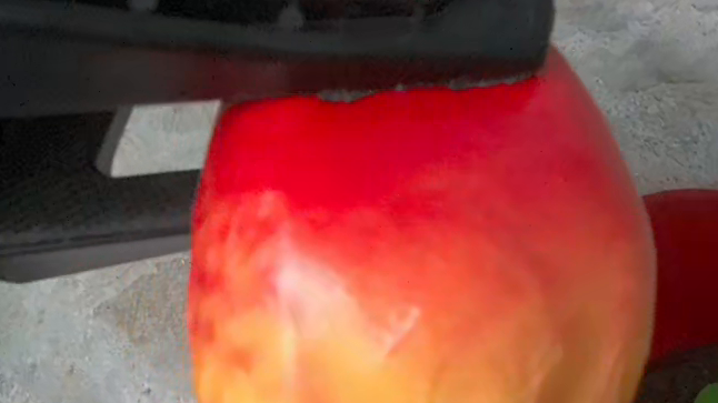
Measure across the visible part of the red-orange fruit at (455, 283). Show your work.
Real size ~ 5.3 cm
Opposite edges: (189, 327), (652, 252)
Size in the image = sqrt((652 - 189)**2 + (327 - 252)**2) = 469 px
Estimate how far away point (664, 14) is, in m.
0.363
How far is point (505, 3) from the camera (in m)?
0.091
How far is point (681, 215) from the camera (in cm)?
24.5
